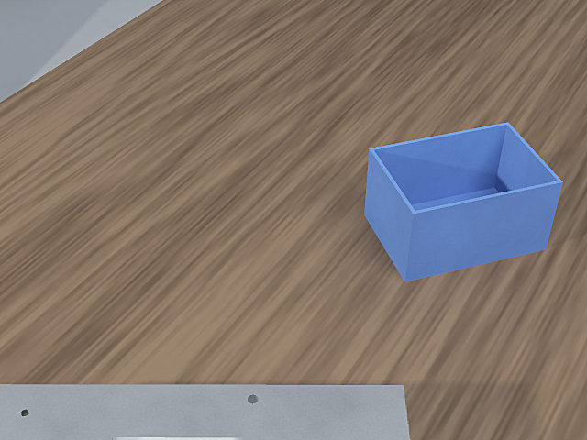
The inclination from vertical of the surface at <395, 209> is 0 degrees.
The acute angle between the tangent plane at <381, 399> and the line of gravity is 90 degrees.
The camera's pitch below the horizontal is 40 degrees.
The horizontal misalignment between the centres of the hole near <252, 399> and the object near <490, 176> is 21 centimetres.
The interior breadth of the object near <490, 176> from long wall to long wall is 7 centimetres.
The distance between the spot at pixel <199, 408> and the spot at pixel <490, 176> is 29 centimetres.
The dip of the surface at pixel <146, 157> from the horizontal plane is 0 degrees.
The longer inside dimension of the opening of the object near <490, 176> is 10 centimetres.
